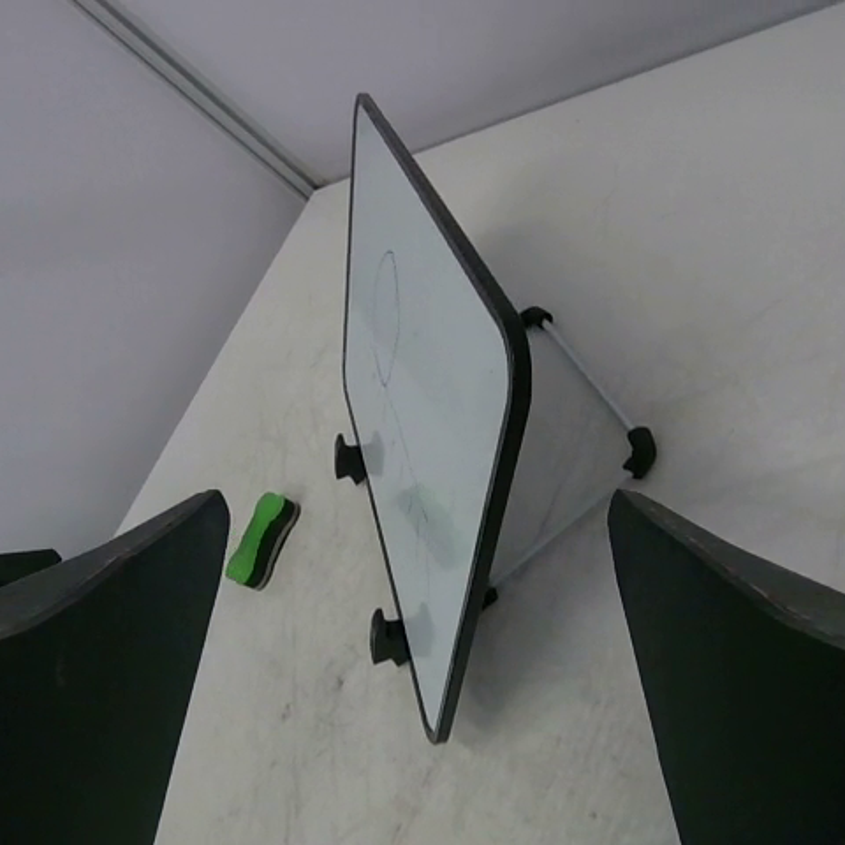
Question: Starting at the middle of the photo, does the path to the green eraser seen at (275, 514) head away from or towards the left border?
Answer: Towards

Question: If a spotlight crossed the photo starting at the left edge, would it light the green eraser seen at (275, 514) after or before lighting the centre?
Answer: Before

